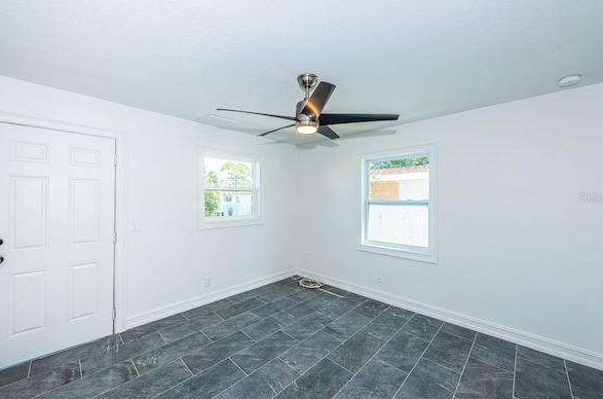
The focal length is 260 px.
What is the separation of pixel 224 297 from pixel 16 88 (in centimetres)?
319

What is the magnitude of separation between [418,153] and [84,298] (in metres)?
4.21

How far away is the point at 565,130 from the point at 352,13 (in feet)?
8.12

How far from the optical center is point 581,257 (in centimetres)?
245

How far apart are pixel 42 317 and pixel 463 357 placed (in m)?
3.97

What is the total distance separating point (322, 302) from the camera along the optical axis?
373cm

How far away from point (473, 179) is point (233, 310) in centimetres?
335

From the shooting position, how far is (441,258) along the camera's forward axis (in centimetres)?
330

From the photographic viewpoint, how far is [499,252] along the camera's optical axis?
9.47ft

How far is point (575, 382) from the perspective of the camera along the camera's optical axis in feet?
7.22

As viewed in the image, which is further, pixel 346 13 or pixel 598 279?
pixel 598 279

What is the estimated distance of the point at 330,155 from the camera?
176 inches

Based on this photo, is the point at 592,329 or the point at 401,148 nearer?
the point at 592,329

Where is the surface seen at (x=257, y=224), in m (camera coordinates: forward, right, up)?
(4.37, -0.74, -0.41)

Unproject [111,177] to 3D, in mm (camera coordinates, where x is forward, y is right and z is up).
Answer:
(2845, -2072, 243)

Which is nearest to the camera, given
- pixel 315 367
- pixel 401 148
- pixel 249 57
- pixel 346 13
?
pixel 346 13

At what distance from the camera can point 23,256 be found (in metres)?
2.35

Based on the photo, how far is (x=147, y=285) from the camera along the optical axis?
3127 mm

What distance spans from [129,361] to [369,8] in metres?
3.29

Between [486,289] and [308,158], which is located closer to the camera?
[486,289]

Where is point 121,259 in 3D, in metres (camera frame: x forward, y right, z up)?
(2.92, -2.00, -0.67)

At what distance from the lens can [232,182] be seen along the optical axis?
13.6 feet

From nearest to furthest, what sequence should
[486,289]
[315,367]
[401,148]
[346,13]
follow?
[346,13], [315,367], [486,289], [401,148]
